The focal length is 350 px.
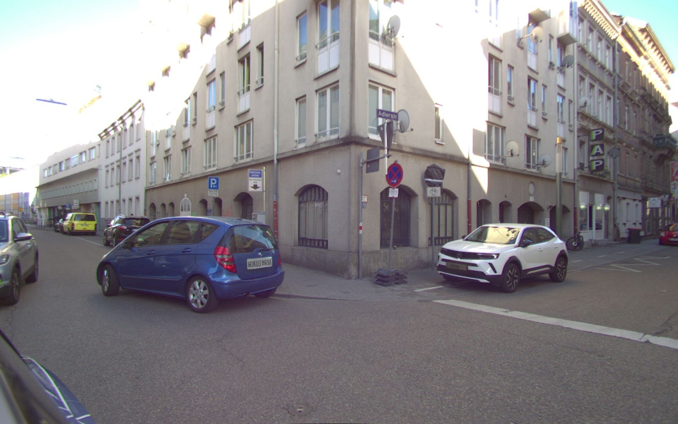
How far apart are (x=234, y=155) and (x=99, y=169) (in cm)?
3012

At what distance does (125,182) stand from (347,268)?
1088 inches

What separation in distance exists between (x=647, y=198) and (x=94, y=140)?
176 feet

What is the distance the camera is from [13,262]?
6.14 metres

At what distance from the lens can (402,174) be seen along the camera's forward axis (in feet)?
27.8

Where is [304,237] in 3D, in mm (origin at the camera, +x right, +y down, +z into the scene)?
(-914, 844, 11216)

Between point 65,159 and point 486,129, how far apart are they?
5461 cm

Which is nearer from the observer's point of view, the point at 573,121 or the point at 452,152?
the point at 452,152

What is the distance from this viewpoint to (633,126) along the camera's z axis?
27.1m

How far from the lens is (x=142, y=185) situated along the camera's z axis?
2602 cm

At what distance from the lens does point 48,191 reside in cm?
5391

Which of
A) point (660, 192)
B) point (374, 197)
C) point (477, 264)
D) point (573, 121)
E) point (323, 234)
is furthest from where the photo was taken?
point (660, 192)

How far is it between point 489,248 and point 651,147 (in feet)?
108

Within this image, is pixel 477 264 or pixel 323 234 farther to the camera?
pixel 323 234

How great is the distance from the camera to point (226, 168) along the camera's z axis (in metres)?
15.1

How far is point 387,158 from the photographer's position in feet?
27.0

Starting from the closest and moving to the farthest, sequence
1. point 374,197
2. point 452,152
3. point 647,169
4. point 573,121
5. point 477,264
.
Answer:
point 477,264 < point 374,197 < point 452,152 < point 573,121 < point 647,169

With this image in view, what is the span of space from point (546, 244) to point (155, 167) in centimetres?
2336

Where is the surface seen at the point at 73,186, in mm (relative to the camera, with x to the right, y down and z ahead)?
(-32137, -2935, 43568)

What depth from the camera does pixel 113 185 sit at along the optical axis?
112 feet

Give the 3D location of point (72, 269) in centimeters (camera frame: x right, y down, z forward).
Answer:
(-806, 175, 1086)

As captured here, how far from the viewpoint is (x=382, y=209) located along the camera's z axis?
10326mm

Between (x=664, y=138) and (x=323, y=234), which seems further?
(x=664, y=138)
